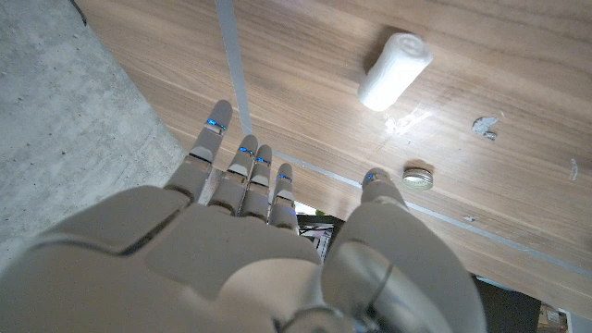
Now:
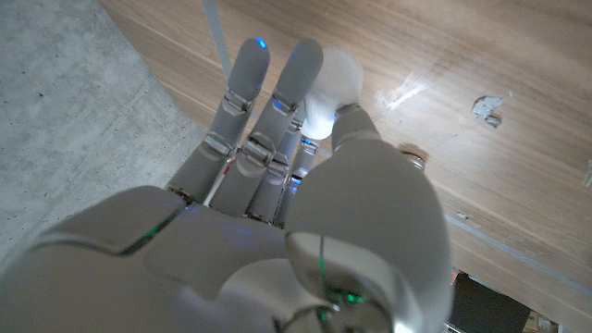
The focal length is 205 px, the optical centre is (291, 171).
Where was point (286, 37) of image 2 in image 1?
[306, 83]
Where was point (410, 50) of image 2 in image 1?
[418, 87]
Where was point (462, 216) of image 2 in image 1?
[469, 219]
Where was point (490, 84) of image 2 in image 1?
[486, 108]
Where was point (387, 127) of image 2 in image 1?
[396, 148]
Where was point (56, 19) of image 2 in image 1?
[81, 83]
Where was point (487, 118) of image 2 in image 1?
[485, 134]
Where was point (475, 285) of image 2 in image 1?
[484, 285]
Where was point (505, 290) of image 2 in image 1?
[514, 286]
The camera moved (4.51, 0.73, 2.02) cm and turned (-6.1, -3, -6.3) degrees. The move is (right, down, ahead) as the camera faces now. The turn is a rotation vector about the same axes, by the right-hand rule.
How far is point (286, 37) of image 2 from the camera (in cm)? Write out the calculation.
Same point in image 1: (306, 83)
Lens distortion: small, but non-square pixels can throw off triangulation
Depth ≈ 19.7 cm
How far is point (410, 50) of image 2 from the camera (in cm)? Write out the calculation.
Same point in image 1: (418, 87)
Lens distortion: small, but non-square pixels can throw off triangulation
Depth ≈ 15.4 cm
